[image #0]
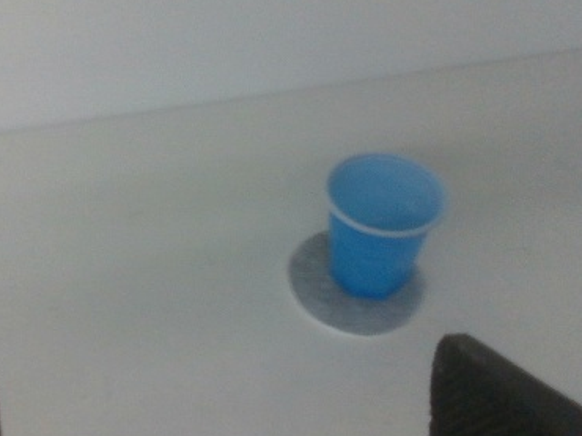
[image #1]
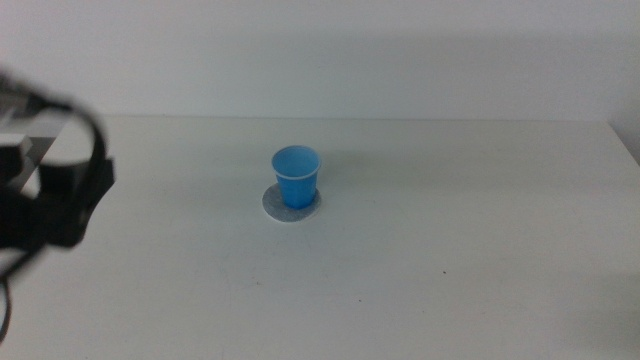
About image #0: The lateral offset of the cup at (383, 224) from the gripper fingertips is 114 mm right.
